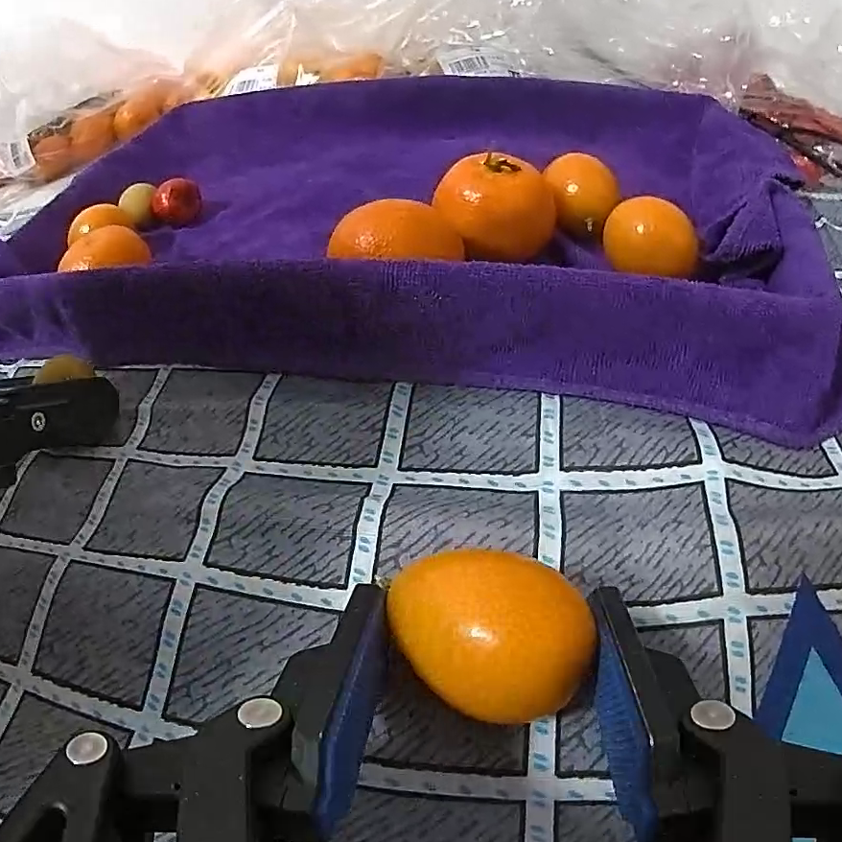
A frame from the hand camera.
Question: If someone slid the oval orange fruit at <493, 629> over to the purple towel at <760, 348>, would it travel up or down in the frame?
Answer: Up.

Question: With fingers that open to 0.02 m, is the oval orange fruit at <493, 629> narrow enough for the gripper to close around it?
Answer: No.

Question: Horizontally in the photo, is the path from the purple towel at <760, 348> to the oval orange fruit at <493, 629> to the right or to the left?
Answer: Left.

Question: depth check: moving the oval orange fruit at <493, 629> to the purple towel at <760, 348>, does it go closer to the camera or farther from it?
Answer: Farther.

